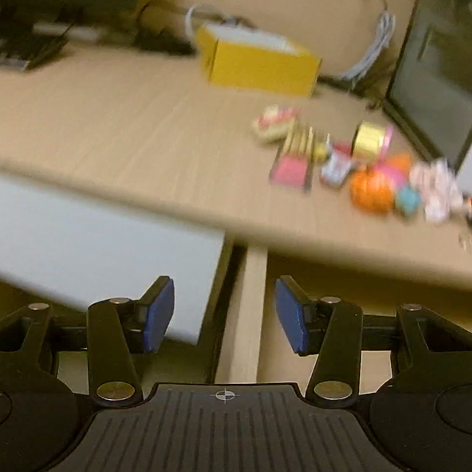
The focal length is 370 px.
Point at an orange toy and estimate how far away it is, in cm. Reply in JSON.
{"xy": [371, 190], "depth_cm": 32.8}
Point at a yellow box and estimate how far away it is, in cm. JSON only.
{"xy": [240, 57], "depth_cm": 55.9}
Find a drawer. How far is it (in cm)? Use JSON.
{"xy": [273, 361], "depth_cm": 30.9}
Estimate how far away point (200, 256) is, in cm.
31.3
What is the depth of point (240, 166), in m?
0.366
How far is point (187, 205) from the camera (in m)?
0.298
